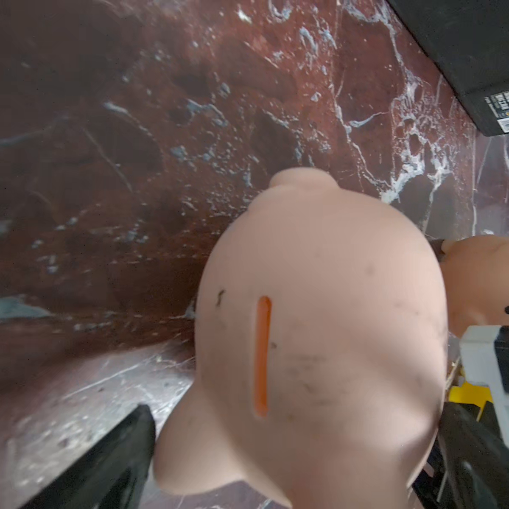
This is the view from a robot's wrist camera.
In an image editor, if I drag the pale pink piggy bank at (501, 289) horizontally until it overlaps the gripper, which direction, left or right, do I drag? Answer in JSON.
=> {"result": "left"}
In the camera image, with column numbers increasing leftward, does the pale pink piggy bank at (501, 289) have a smaller or larger column number than the gripper? Answer in JSON.
=> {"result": "smaller"}
